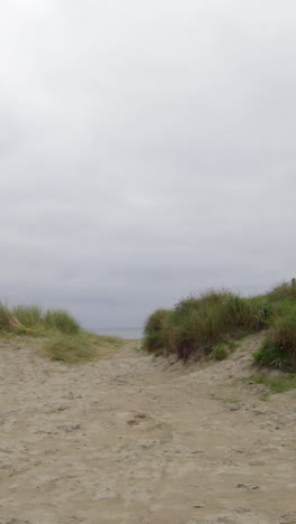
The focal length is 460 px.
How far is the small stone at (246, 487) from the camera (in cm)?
297.8
